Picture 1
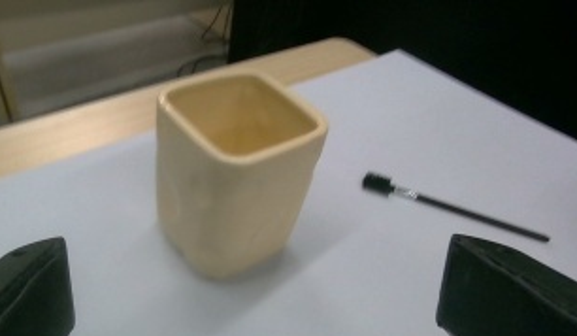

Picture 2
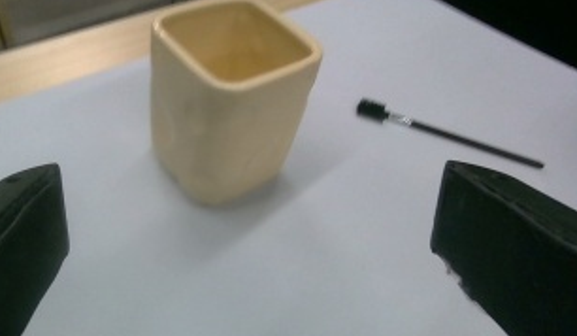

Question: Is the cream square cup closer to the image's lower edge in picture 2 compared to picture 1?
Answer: No.

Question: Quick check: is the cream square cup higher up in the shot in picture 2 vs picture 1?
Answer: Yes.

